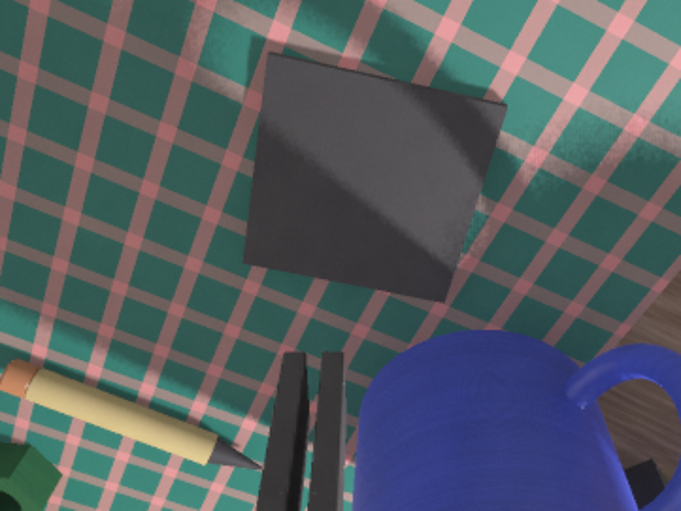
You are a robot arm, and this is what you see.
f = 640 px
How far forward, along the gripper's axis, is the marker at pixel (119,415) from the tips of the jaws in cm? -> 7.2
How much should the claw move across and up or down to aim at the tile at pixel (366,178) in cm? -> right 1.1 and up 1.5
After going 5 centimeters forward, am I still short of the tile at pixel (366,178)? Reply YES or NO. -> YES
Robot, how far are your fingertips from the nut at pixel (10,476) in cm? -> 17.2
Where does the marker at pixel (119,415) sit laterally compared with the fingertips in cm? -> left 7.8
